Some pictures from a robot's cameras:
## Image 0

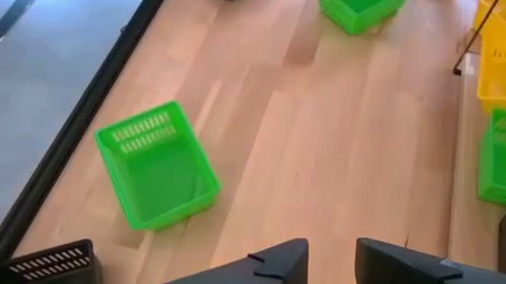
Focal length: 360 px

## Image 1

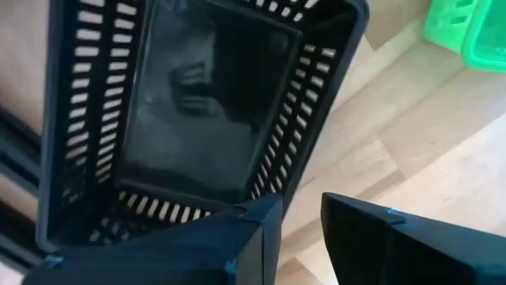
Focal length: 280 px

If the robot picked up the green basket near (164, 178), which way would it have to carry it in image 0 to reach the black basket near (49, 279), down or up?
Down
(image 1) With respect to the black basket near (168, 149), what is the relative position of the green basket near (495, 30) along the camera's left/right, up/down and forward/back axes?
Right 0.19 m, up 0.07 m and back 0.01 m
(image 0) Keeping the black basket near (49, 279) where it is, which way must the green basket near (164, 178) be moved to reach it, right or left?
Left
